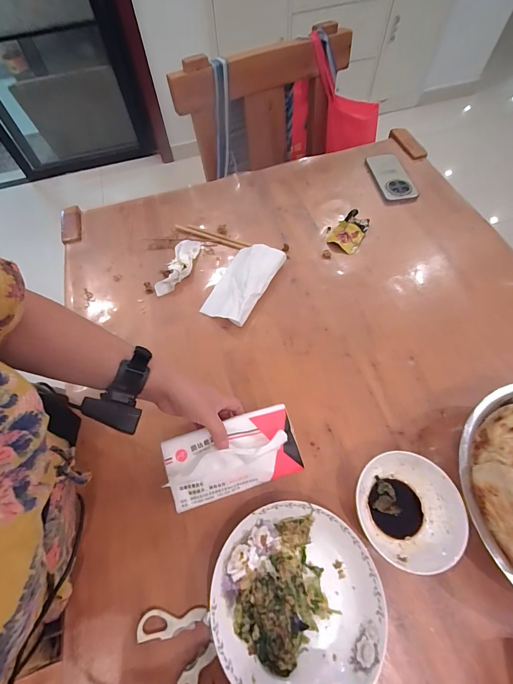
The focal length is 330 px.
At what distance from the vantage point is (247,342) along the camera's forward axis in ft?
1.931

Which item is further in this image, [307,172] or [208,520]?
[307,172]

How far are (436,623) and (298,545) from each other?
177mm

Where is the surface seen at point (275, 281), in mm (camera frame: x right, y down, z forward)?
(36, -126, 647)

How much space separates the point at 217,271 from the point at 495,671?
0.671 meters

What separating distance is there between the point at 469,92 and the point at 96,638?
9.715ft

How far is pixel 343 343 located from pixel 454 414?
0.637 feet

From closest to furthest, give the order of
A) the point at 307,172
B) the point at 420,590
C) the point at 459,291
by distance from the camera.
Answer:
the point at 420,590 < the point at 459,291 < the point at 307,172

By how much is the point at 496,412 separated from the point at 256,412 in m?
0.327

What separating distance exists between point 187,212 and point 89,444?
0.507 m

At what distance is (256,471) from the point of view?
0.432 metres

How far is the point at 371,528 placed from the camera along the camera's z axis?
44.7 cm

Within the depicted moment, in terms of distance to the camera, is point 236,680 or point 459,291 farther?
point 459,291

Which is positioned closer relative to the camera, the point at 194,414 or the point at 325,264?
the point at 194,414

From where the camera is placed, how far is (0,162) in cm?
179.2

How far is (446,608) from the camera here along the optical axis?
432 mm

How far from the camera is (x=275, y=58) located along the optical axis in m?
0.767

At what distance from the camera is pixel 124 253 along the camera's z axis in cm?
68.0

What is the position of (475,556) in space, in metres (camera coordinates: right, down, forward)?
(0.280, 0.272, 0.455)

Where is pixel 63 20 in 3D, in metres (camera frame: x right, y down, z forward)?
(-0.779, -1.302, 1.186)

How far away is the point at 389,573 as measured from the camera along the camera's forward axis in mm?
459

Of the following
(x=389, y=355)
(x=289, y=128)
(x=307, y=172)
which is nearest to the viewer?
(x=389, y=355)

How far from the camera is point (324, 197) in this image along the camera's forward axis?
0.725 meters
